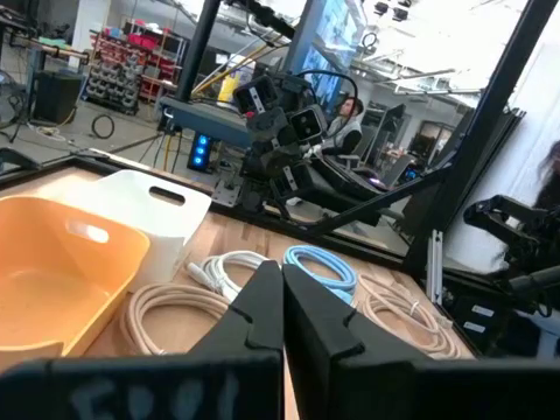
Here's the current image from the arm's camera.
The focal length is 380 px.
Estimate how far the point at column 405, row 117 lies from the point at column 547, row 324 in the physical scene.
A) 0.33 m
B) 1.42 m
C) 0.68 m
D) 2.96 m
D
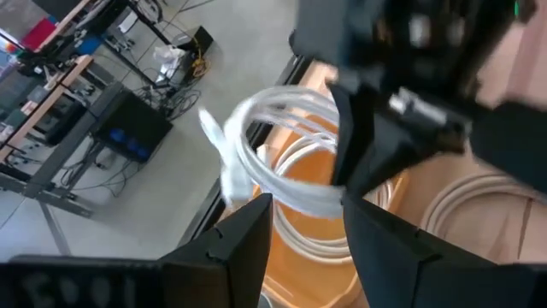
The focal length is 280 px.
Estimate how far the point at column 38, row 156 lies from the point at column 91, row 238 in the physical scene.
A) 0.49 m
B) 0.84 m
C) 0.29 m
D) 0.17 m
B
